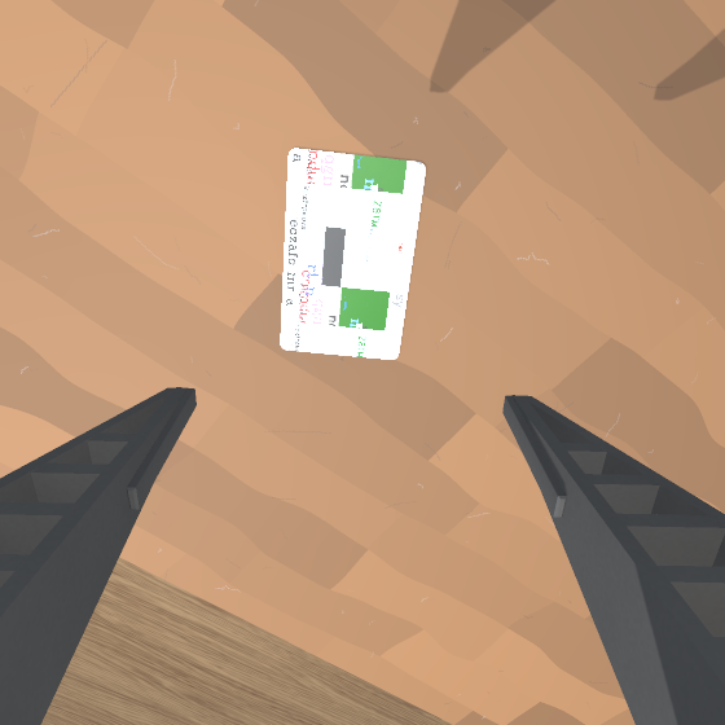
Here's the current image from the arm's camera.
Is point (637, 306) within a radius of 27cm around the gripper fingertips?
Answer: yes
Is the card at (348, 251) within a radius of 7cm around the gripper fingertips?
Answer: no
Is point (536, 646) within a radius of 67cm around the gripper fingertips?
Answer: yes
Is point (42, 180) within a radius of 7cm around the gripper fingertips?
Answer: no
